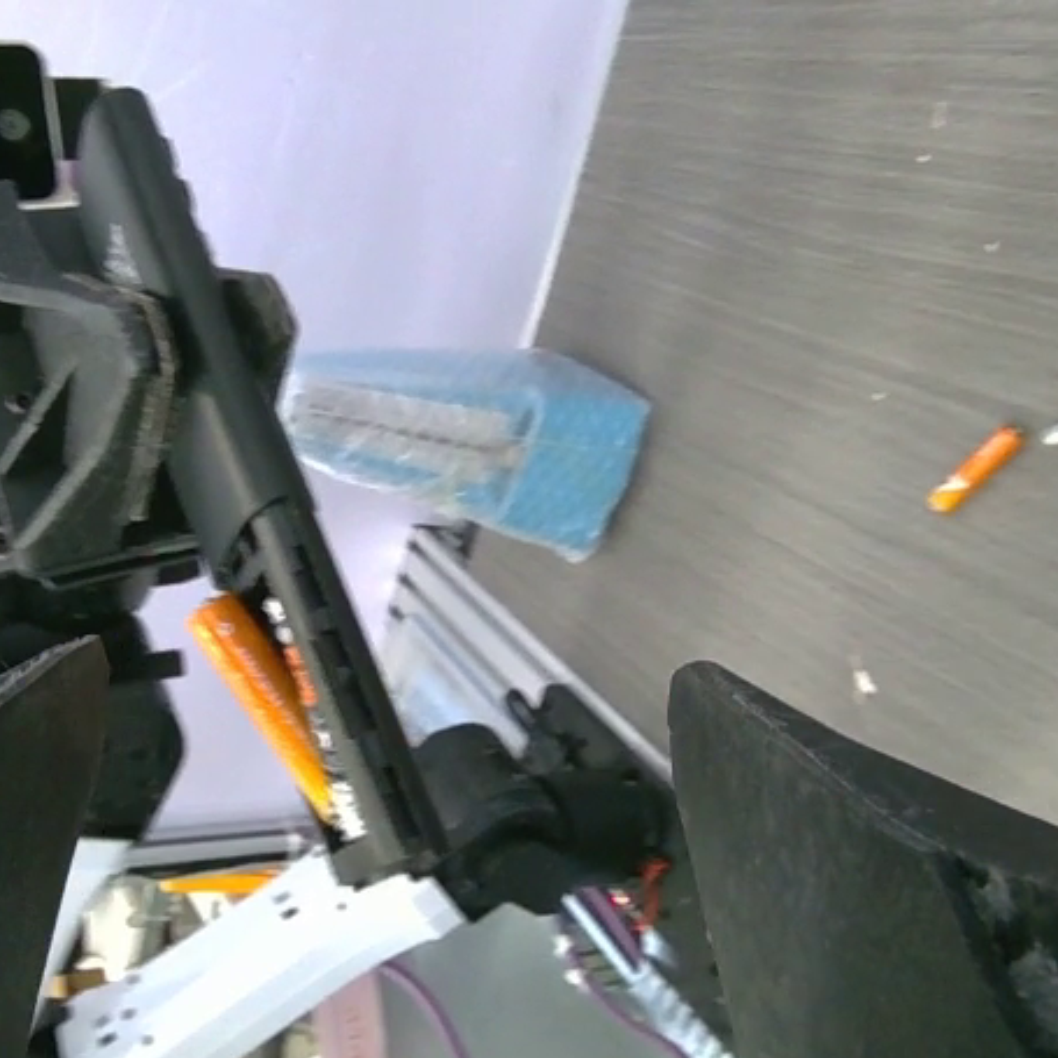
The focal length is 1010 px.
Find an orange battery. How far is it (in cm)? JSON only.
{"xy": [975, 470], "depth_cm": 39.5}
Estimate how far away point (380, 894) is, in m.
0.47
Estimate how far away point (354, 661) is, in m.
0.16
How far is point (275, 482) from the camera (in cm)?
16.5
